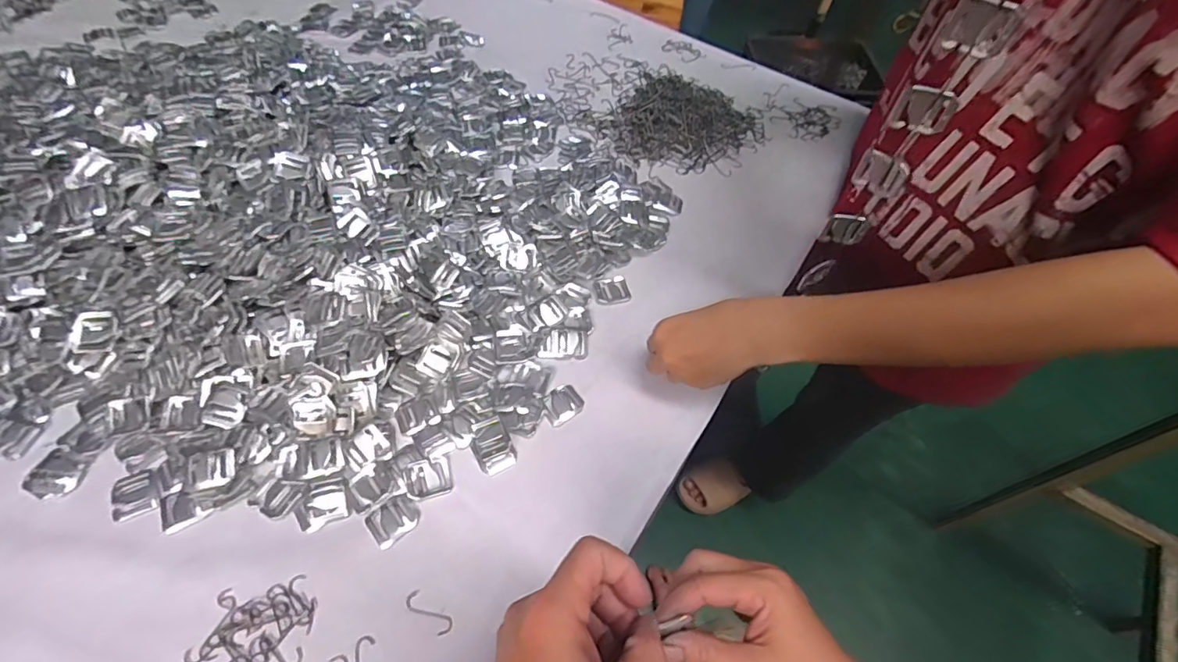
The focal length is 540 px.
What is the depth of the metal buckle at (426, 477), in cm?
42.9
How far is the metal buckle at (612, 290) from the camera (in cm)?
54.4
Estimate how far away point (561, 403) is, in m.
0.47
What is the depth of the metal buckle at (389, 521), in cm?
41.3
